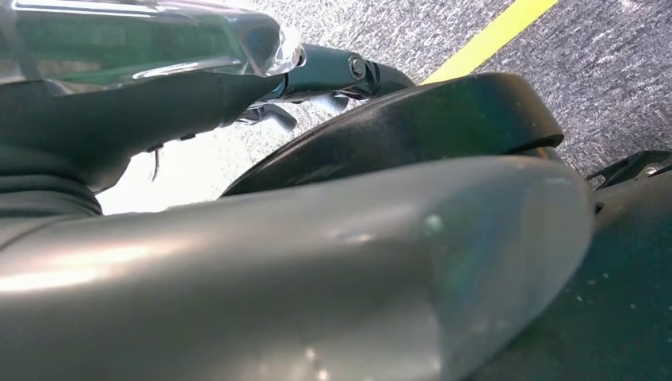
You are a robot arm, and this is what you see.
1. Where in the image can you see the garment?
The camera can't see the garment from here.
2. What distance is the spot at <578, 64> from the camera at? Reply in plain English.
Close to 18.9 cm.
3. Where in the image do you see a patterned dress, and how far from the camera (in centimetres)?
I don't see the patterned dress anywhere in the frame.
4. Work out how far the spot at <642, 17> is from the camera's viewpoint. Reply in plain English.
17.1 cm.
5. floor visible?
Yes
